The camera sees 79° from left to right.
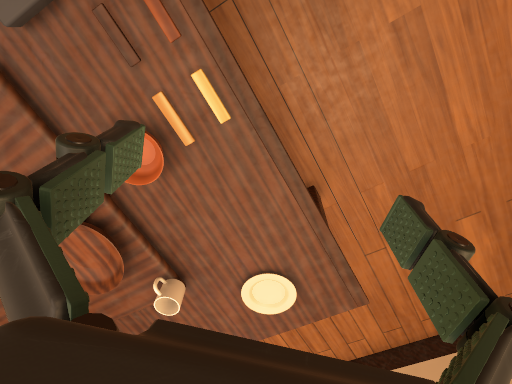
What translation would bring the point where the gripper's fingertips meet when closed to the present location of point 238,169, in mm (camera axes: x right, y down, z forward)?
(-54, -53, 654)

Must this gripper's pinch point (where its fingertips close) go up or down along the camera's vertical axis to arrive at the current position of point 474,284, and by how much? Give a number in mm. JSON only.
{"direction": "down", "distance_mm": 40}

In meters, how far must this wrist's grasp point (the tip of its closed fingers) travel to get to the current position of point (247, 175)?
0.66

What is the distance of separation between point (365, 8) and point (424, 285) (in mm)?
1436

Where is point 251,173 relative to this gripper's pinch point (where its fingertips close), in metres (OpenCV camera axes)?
(-0.020, -0.043, 0.657)

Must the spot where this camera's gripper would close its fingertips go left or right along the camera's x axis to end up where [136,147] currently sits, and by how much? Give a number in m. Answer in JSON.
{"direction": "left", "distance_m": 0.066}

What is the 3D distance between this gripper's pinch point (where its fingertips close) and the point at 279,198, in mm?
691

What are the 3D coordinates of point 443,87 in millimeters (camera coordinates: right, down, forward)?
(841, -469, 1398)

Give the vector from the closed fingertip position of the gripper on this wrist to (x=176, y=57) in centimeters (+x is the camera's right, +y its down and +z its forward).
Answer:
(-18.7, -29.7, 53.3)

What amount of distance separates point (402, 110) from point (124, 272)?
4.425 ft

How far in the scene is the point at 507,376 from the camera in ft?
0.29

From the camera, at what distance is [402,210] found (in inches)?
6.40

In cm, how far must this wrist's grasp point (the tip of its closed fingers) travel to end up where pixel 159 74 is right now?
65.5

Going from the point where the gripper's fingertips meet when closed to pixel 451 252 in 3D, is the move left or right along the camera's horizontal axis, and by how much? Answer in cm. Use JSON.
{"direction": "right", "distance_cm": 7.2}

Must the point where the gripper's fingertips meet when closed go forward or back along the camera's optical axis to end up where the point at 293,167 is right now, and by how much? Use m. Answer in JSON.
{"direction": "forward", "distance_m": 0.644}

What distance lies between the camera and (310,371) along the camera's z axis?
50mm

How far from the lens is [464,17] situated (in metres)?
1.27

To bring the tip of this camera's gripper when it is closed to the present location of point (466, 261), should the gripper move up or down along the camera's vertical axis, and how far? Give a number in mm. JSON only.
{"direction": "down", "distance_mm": 35}

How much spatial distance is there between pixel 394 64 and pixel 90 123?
4.058ft

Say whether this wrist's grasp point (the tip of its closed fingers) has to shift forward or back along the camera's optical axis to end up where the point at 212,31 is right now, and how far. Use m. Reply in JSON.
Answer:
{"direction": "forward", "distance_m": 0.505}
